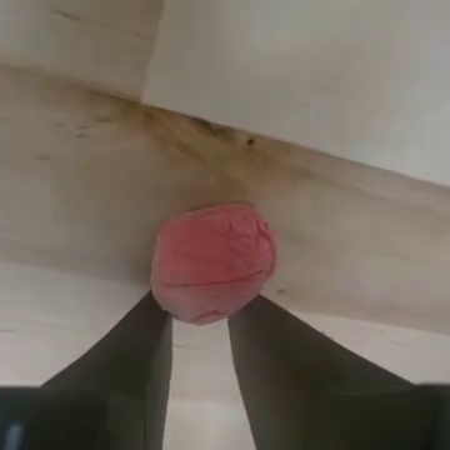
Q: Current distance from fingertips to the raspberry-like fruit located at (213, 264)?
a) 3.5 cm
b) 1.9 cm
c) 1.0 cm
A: a
